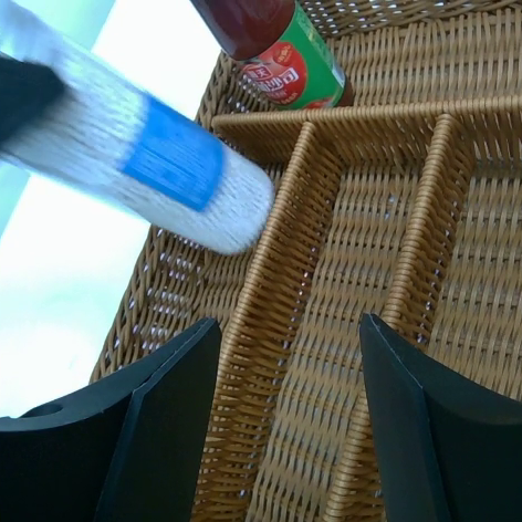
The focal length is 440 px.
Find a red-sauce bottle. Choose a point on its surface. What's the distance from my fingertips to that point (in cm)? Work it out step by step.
Where the fingertips would meet: at (289, 325), depth ≈ 14.9 cm
Red-sauce bottle: at (269, 35), depth ≈ 24.9 cm
Forward = object depth - fingertip depth = 24.9 - 14.9 = 10.0 cm
Right of the fingertips ≈ -1.5 cm
Down from the fingertips ≈ -15.4 cm
Straight-line distance = sqrt(forward^2 + right^2 + down^2) = sqrt(10.0^2 + (-1.5)^2 + (-15.4)^2) = 18.4 cm
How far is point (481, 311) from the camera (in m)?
0.22
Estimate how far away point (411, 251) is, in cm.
19.9
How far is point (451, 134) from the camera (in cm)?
21.5
